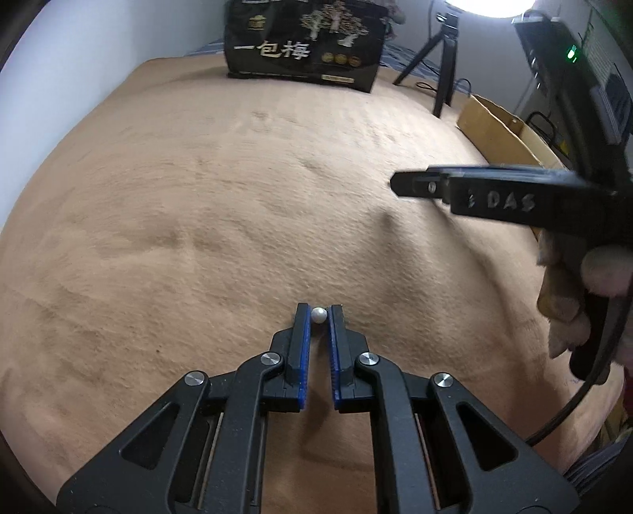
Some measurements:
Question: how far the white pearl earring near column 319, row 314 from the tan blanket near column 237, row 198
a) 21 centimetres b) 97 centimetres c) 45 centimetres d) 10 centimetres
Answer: d)

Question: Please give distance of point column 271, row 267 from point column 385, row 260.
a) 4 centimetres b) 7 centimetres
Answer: b)

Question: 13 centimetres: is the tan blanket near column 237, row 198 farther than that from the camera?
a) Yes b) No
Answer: a)

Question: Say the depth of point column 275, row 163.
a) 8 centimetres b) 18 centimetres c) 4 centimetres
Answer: b)

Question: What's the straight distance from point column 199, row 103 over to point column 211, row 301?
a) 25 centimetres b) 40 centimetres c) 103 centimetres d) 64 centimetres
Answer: a)

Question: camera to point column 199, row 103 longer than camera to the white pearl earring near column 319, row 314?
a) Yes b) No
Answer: a)

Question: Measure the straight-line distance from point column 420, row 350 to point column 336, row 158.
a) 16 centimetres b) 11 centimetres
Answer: a)

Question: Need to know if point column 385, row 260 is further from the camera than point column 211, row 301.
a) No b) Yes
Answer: b)

